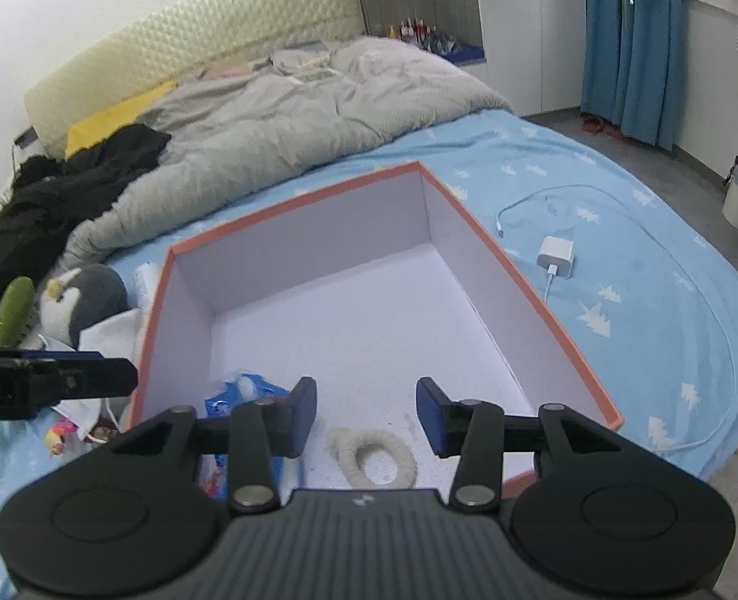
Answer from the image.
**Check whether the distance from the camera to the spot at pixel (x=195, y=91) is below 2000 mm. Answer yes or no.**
Yes.

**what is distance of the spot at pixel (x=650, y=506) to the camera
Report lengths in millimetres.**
44

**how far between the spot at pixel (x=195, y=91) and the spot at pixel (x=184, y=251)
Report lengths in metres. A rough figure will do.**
0.82

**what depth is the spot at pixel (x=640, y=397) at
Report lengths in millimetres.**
275

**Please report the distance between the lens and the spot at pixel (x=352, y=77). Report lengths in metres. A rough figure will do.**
0.90

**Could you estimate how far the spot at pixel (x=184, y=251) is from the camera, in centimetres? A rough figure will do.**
39

